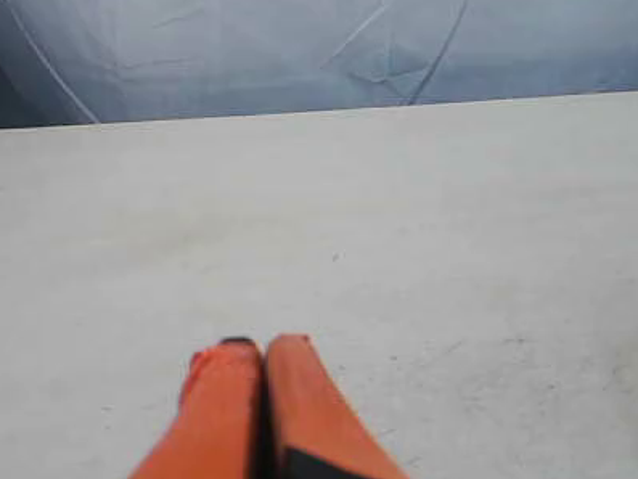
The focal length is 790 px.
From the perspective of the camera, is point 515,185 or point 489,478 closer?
point 489,478

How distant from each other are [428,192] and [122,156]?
0.24m

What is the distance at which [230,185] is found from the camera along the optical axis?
0.59m

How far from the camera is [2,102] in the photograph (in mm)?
790

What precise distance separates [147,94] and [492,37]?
33.2cm

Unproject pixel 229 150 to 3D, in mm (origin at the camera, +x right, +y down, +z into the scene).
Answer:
(-73, -73, 637)

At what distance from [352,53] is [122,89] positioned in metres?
0.22

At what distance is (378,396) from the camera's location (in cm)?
40.3

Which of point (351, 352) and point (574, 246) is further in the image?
point (574, 246)

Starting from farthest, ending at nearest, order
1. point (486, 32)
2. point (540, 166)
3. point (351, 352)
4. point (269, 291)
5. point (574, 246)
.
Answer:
point (486, 32), point (540, 166), point (574, 246), point (269, 291), point (351, 352)

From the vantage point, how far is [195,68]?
0.73m

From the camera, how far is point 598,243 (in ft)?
1.70

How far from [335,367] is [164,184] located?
9.26 inches

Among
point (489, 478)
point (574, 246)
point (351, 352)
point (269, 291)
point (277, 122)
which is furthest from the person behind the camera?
point (277, 122)

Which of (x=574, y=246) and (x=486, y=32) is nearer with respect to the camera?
(x=574, y=246)

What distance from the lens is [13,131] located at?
2.213 ft

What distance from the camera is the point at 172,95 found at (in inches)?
29.25

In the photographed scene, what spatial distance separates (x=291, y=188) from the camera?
22.92 inches

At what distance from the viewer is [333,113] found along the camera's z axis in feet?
2.29

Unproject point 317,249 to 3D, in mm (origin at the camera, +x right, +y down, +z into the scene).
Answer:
(-1, 7, 513)

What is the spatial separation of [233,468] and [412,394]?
33.1 cm

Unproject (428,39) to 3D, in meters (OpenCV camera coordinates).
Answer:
(0.103, -0.189, 0.746)

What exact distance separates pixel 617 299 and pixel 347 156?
234 mm
